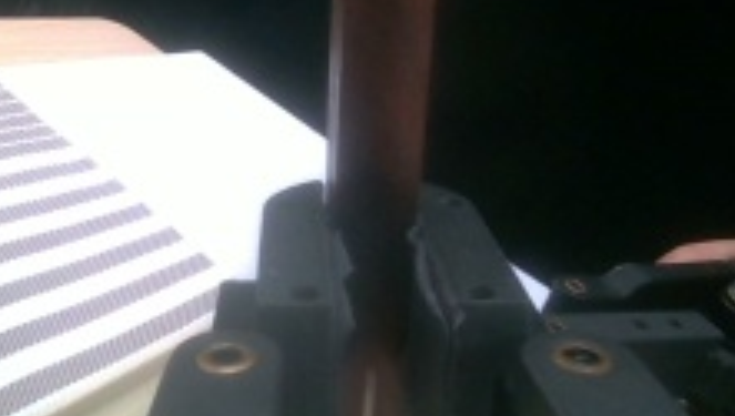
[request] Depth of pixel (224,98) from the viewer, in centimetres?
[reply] 53.9
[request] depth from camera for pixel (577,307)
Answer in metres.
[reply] 0.180
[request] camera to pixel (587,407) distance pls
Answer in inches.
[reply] 2.5
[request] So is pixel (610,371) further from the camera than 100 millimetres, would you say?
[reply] No
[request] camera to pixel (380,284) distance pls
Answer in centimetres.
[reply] 9.1
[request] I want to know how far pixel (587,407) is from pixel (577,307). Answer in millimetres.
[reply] 121
